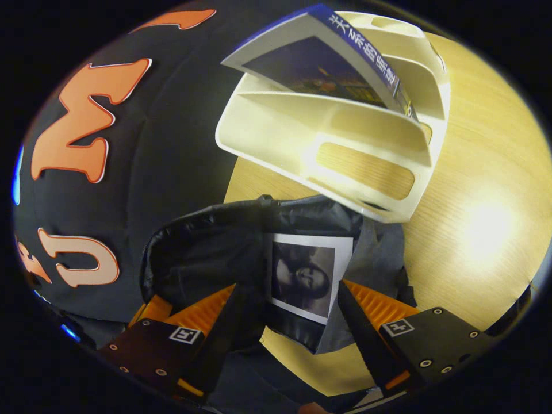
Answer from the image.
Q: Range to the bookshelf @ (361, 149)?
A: Approximately 9.7 in.
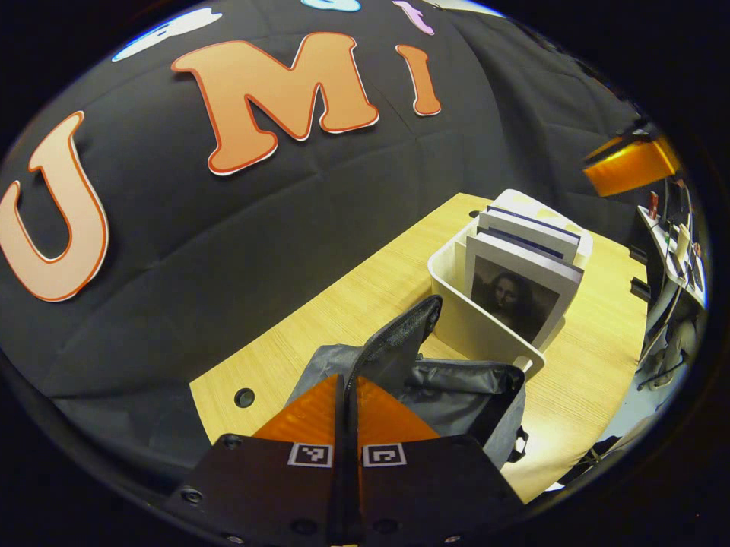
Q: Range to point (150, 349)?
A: Approximately 13.0 in.
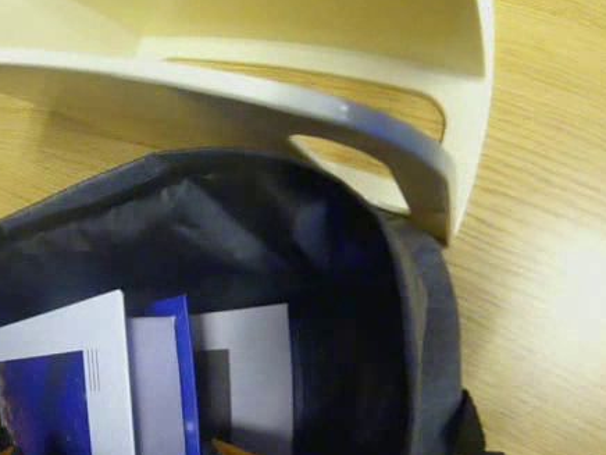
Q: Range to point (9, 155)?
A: Approximately 12.7 in.
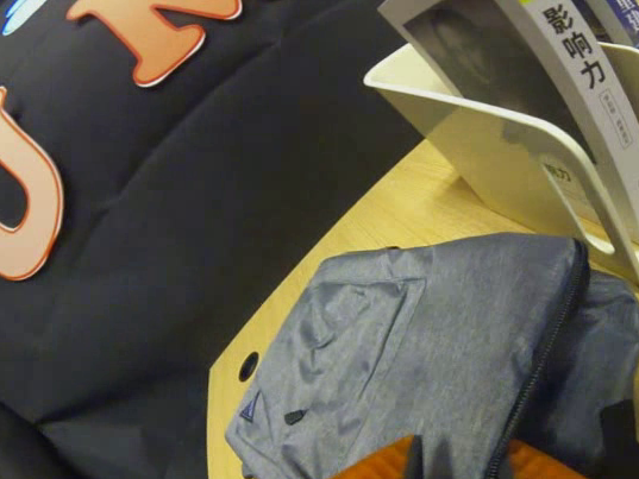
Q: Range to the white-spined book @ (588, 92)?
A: Approximately 5.7 in.
